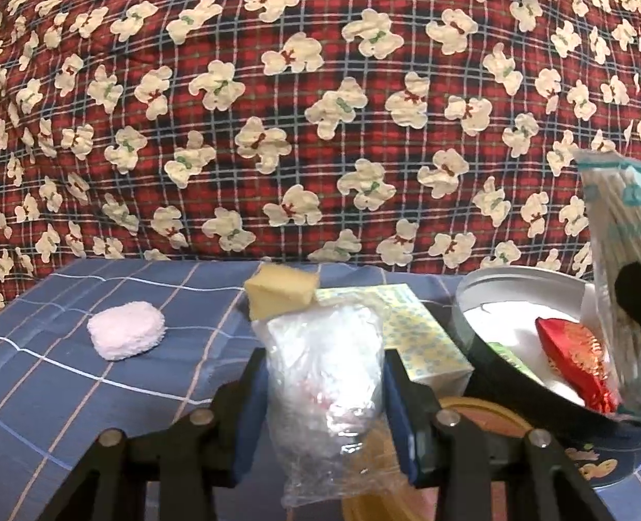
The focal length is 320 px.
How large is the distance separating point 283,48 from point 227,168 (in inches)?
7.05

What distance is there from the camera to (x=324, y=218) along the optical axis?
17.10 inches

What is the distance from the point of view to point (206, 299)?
360mm

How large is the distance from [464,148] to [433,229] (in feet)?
0.428

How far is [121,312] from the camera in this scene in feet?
0.846

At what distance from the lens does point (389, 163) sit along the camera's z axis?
1.317 ft

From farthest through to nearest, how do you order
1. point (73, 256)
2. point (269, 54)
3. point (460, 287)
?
point (73, 256), point (269, 54), point (460, 287)

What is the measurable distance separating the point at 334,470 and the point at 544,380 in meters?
0.201

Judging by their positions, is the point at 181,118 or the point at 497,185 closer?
the point at 181,118

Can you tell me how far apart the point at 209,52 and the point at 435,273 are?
0.467 meters

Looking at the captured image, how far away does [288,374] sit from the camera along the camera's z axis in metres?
0.104

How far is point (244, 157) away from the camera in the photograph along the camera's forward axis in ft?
1.299

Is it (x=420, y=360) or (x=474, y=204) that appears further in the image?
(x=474, y=204)

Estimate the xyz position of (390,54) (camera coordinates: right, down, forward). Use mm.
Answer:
(88, -265, 336)

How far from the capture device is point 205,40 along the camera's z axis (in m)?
0.325

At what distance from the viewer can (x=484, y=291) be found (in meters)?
0.332

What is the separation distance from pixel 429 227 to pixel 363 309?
36.3 centimetres

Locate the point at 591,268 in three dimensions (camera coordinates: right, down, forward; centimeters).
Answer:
(54.5, 0.6, 46.3)

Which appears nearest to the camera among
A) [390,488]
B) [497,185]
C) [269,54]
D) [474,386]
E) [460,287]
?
[390,488]

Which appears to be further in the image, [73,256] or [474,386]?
[73,256]

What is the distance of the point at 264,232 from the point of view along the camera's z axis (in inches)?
17.47

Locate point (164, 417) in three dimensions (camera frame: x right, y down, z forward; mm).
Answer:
(-116, 114, 192)

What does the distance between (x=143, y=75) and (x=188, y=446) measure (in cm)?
46.9
